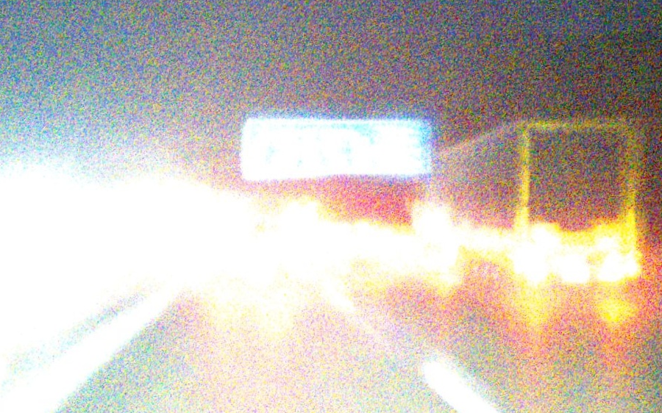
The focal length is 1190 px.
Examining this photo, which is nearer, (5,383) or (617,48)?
(5,383)

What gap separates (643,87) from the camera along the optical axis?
26286mm

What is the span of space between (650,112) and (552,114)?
2183mm

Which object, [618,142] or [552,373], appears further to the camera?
[618,142]

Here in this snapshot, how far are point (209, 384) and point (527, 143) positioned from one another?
16028 mm

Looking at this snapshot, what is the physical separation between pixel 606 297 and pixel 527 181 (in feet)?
9.77

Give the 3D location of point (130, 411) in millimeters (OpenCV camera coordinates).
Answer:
(-1657, 1614, 9735)

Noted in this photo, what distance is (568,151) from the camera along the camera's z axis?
26.2 meters

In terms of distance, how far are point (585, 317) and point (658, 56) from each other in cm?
564

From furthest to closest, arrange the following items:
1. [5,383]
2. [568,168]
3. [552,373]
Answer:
1. [568,168]
2. [552,373]
3. [5,383]

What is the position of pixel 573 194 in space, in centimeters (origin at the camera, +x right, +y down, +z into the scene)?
(528, -25, 2609)

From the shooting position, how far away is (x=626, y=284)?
86.6ft

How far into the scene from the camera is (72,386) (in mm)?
11587

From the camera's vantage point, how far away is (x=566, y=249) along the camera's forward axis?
26.2m

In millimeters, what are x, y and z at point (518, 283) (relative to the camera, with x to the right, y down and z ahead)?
(4140, 1616, 26374)

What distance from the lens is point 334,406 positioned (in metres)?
10.5

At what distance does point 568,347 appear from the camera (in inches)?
1035

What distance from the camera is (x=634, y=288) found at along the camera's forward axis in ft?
86.1

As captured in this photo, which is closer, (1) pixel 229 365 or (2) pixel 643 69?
(1) pixel 229 365

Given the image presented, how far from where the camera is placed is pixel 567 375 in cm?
1279

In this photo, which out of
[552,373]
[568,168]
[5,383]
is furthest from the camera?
[568,168]

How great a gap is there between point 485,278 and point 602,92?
4.65 metres

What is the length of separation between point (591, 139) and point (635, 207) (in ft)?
5.60
